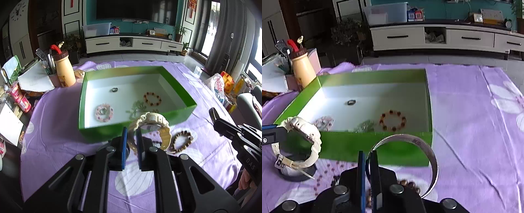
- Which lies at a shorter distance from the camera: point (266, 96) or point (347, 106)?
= point (347, 106)
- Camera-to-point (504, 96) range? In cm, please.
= 38.5
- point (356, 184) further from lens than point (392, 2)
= No.
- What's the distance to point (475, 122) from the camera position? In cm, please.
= 32.2
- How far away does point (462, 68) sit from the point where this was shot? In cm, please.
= 53.6
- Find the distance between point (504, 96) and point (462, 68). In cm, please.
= 19.1
